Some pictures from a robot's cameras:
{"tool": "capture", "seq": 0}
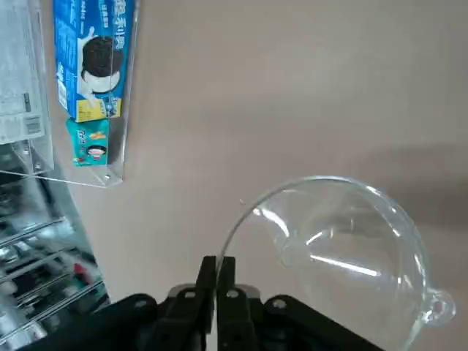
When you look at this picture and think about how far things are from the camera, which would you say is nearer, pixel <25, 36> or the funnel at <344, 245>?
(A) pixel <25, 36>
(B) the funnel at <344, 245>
B
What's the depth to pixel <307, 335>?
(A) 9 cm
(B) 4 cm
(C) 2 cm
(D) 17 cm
A
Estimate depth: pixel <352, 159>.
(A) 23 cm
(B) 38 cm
A
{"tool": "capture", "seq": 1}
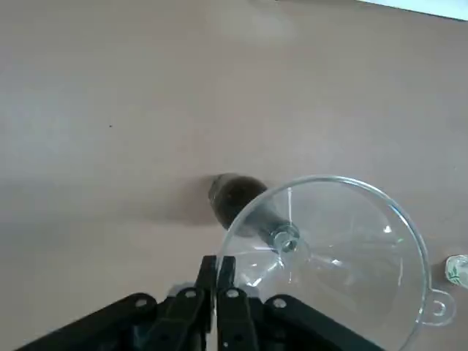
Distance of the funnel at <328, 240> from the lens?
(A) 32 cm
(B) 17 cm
B
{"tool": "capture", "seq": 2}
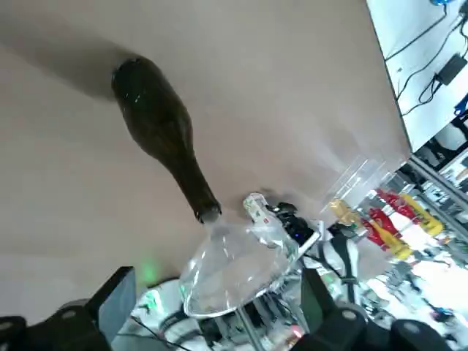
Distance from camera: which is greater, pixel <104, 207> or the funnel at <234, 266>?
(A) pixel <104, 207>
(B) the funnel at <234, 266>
A
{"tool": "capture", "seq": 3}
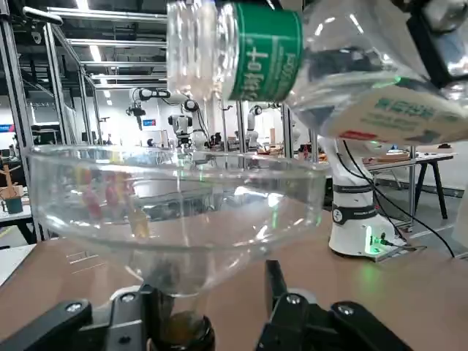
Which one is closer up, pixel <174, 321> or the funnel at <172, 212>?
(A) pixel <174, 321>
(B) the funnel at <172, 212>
B
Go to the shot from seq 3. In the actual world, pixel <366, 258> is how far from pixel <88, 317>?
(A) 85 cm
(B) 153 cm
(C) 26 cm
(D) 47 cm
A
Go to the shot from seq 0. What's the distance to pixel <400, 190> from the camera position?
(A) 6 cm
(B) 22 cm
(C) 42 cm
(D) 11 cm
B
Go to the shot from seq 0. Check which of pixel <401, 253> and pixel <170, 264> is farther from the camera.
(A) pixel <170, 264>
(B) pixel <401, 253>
A
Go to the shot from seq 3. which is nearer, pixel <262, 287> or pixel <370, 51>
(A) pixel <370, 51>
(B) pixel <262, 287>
A
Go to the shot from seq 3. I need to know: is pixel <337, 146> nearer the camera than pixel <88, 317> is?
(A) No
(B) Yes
A
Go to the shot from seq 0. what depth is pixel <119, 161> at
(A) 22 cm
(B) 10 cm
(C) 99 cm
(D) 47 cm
D
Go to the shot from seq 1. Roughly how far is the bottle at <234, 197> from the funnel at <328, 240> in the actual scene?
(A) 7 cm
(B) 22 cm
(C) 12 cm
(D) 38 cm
B
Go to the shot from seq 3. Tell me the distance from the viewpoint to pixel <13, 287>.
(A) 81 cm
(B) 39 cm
A
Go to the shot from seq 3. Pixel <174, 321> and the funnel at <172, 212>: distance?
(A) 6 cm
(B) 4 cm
A
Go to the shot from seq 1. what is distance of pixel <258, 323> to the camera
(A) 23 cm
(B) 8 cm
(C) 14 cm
B
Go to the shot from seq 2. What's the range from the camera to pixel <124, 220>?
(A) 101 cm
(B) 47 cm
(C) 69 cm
C
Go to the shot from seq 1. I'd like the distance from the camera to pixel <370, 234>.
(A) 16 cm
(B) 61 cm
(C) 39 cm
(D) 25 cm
A
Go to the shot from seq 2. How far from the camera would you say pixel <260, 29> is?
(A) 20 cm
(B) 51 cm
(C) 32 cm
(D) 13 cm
B
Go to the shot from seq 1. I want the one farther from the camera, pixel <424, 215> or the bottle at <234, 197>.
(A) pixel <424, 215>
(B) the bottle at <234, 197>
A
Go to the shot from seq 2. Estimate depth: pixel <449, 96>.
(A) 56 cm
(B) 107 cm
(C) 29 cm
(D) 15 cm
B
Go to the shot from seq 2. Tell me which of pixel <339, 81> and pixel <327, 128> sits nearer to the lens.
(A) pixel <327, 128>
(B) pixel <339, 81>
B
